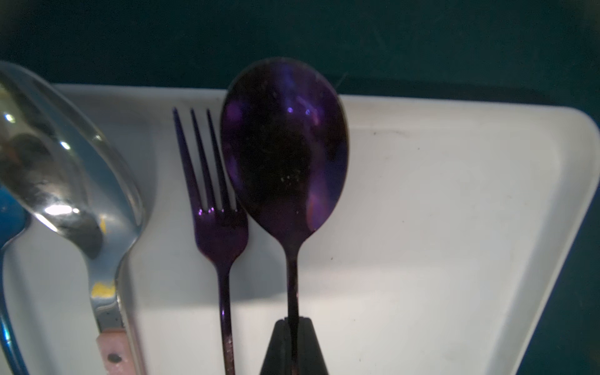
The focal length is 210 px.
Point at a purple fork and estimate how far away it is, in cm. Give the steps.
Pixel: (219, 225)
Edges: (196, 242), (248, 233)
Apparent size = sqrt((248 - 196)^2 + (242 - 233)^2) = 53 px
Actual size: about 2.3 cm
Distance from the camera = focal length * actual size / apparent size = 210 * 2.3 / 53 = 9.1 cm
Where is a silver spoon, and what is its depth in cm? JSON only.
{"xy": [65, 175], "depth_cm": 7.4}
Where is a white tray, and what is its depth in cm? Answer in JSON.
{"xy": [432, 259], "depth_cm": 12.1}
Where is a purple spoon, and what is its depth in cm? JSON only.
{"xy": [261, 139], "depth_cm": 7.2}
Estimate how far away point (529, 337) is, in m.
0.153
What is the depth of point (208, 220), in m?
0.094
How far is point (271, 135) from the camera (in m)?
0.072
